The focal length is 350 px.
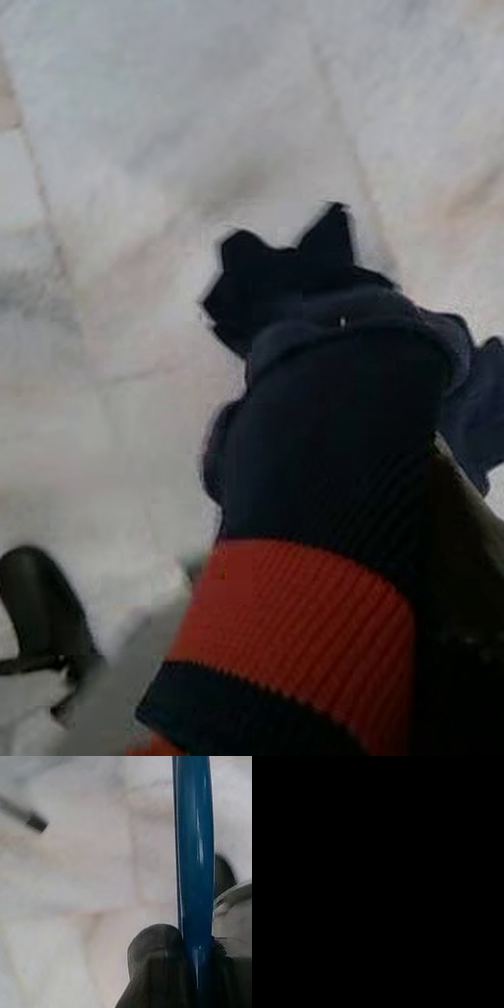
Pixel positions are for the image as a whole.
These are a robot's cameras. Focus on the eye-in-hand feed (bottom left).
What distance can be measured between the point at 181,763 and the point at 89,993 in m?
0.622

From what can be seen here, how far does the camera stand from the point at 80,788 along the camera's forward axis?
0.619 m

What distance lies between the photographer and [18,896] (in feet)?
2.154

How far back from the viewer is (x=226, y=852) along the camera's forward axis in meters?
0.590

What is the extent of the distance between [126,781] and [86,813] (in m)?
0.088

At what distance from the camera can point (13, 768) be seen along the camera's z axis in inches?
24.87

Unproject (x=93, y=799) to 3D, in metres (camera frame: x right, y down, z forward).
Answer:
(-0.054, -0.142, 0.617)

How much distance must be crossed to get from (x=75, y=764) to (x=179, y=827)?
0.570 m

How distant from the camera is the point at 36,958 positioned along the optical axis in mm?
665

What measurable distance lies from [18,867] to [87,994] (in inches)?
10.57

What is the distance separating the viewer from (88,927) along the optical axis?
0.643 meters

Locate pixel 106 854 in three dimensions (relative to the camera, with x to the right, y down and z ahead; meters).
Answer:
(-0.033, -0.048, 0.623)

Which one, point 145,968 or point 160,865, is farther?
point 160,865

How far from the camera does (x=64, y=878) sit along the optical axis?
64.0 cm

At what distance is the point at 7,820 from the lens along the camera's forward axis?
25.24 inches

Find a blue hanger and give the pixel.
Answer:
(194,859)

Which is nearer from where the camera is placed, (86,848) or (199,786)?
(199,786)
